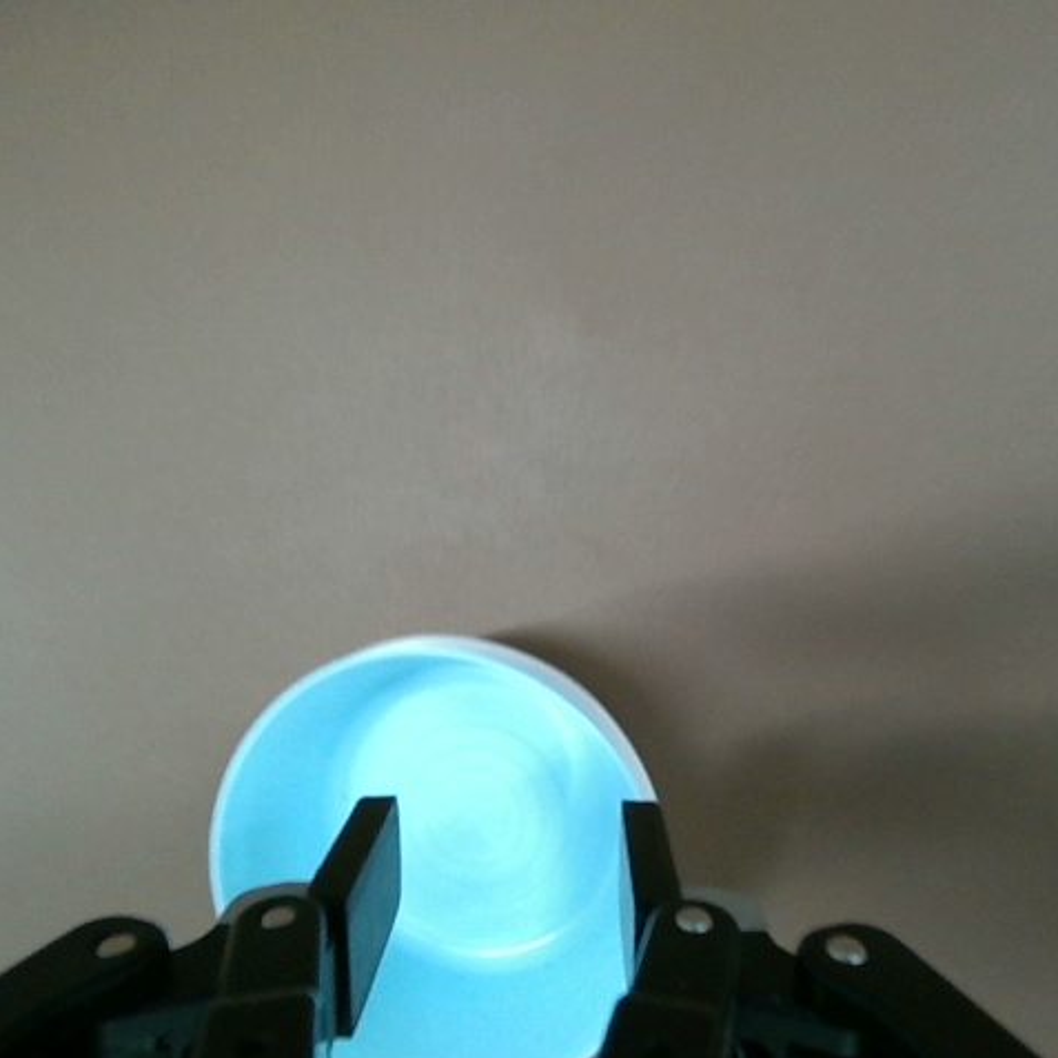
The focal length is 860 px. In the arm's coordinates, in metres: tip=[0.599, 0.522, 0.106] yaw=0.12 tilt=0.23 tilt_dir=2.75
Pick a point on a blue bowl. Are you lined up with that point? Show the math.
Blue bowl: at (506, 766)
Going straight down, the gripper lands at: (583, 747)
Error right in the picture ≈ -0.022 m
Error up in the picture ≈ -0.006 m
Picture right, in the arm's axes = (cos(yaw), sin(yaw)) = (cos(0.12), sin(0.12)) = (0.993, 0.120)
Picture up, in the arm's axes = (-sin(yaw), cos(yaw)) = (-0.120, 0.993)
Move = error right × picture right + error up × picture up = -0.022 × (0.993, 0.120) + (-0.006) × (-0.120, 0.993) = (-0.021, -0.009) m
Goal = tip + move = (0.599, 0.522) + (-0.021, -0.009) = (0.578, 0.513) m
Length of the move = √((-0.021)² + (-0.009)²) = 0.023 m
Lined up (within 0.02 m)? 0.023 ≥ 0.02, so no
